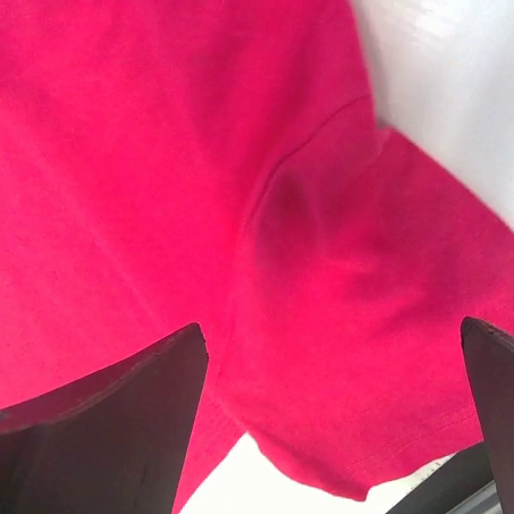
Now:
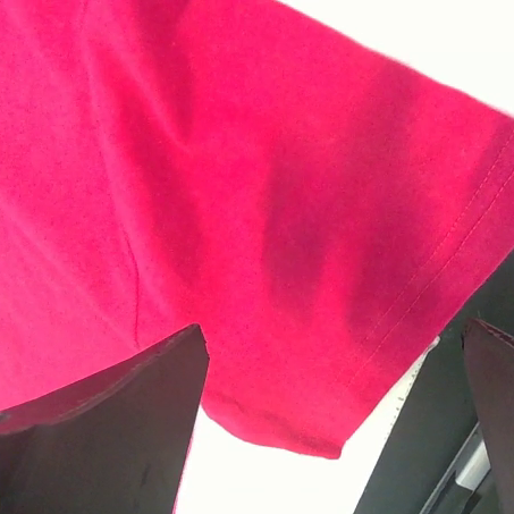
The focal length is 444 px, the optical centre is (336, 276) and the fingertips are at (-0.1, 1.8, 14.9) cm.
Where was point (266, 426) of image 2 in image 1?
[312, 470]
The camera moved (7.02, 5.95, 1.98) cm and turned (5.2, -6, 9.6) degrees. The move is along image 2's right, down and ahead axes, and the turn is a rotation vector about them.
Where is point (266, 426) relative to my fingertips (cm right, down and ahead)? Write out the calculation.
In image 1: (312, 470)
Lens distortion: small
With the camera's turn undone = (312, 470) rotated by (-5.2, 6, -9.6) degrees = (396, 518)
Disparity in x = 396 - 266 = 130 px
Pixels from centre = 396 - 336 = 60 px
Depth = (focal length * move right - pixels from centre * move ahead) / disparity = (444 * 7.02 - 60 * 1.98) / 130 = (3116.88 - 118.8) / 130 = 2998.08 / 130 = 23.1 cm
Right of the camera = (x - centre x) * depth / focal length = (266 - 336) * 23.1 / 444 = -3.6 cm
Down from the camera = (y - centre y) * depth / focal length = (426 - 276) * 23.1 / 444 = 7.8 cm
Offset = (right, down, depth) - fingertips = (-3.6, 7.8, 23.1) - (-0.1, 1.8, 14.9) = (-3.5, 6.0, 8.2) cm
Between the fingers? no
